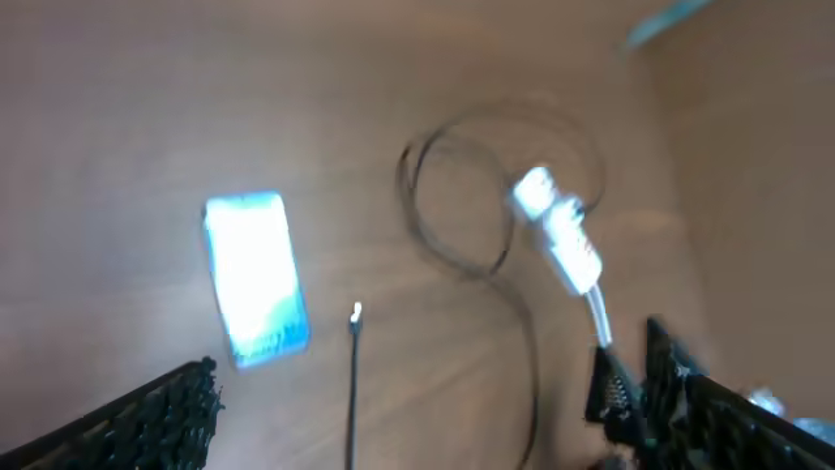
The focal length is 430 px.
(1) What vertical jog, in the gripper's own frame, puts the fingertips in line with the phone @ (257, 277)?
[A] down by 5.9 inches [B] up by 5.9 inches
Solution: [A]
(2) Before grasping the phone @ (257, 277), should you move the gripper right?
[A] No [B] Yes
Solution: [A]
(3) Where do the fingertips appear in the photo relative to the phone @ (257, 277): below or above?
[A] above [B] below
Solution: [B]
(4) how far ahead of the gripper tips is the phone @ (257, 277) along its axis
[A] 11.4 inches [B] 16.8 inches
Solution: [A]
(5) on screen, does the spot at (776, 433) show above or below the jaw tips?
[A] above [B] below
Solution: [B]
